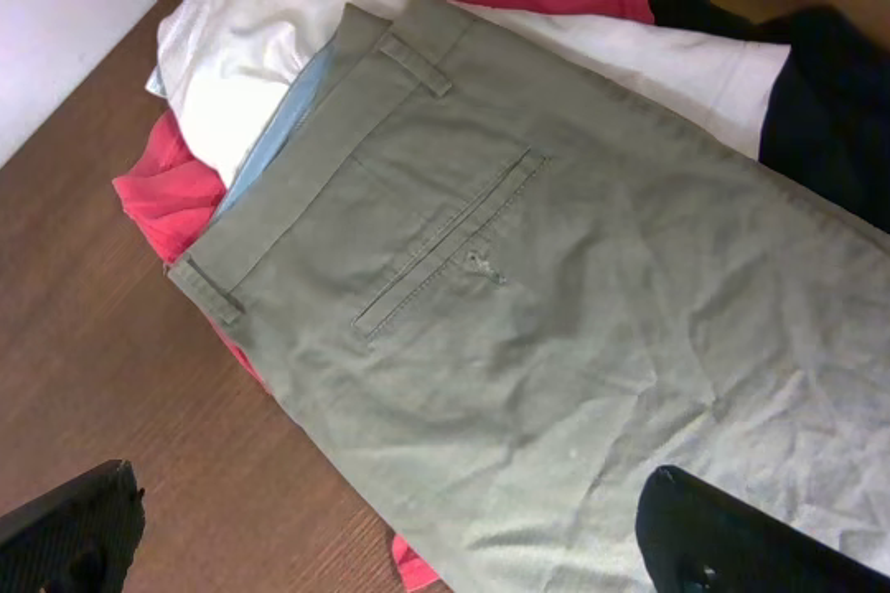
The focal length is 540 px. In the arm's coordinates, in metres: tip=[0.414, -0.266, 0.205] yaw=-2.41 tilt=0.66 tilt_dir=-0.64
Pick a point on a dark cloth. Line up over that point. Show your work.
Dark cloth: pixel (856, 114)
Going straight down, the gripper lands at: (444, 439)
Gap right in the picture ~ 0.214 m
Gap up in the picture ~ 0.164 m
Picture right, in the arm's axes = (cos(yaw), sin(yaw)) = (cos(-2.41), sin(-2.41)) = (-0.744, -0.668)
Picture up, in the arm's axes = (-sin(yaw), cos(yaw)) = (0.668, -0.744)
Move = gap right * picture right + gap up * picture up = 0.214 * (-0.744, -0.668) + 0.164 * (0.668, -0.744) = (-0.050, -0.265) m
Target = tip + move = (0.414, -0.266) + (-0.050, -0.265) = (0.364, -0.531) m
Distance to move = sqrt((-0.050)**2 + (-0.265)**2) = 0.270 m
Already lined up (within 0.02 m)? 0.270 >= 0.02, so no
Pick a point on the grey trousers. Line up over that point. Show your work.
Grey trousers: pixel (559, 313)
Going straight down, the gripper lands at: (444, 439)
Gap right in the picture ~ 0.058 m
Gap up in the picture ~ 0.061 m
Picture right, in the arm's axes = (cos(yaw), sin(yaw)) = (cos(-2.41), sin(-2.41)) = (-0.744, -0.668)
Picture up, in the arm's axes = (-sin(yaw), cos(yaw)) = (0.668, -0.744)
Move = gap right * picture right + gap up * picture up = 0.058 * (-0.744, -0.668) + 0.061 * (0.668, -0.744) = (-0.002, -0.084) m
Target = tip + move = (0.414, -0.266) + (-0.002, -0.084) = (0.412, -0.350) m
Distance to move = sqrt((-0.002)**2 + (-0.084)**2) = 0.084 m
Already lined up (within 0.02 m)? 0.084 >= 0.02, so no
